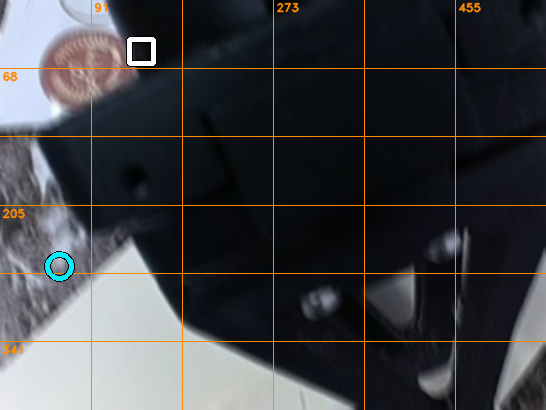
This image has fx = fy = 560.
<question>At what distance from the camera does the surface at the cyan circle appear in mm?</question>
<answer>approx. 157 mm</answer>
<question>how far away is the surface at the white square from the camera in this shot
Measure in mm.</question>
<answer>approx. 85 mm</answer>
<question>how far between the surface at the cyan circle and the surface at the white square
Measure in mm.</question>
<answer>approx. 94 mm</answer>
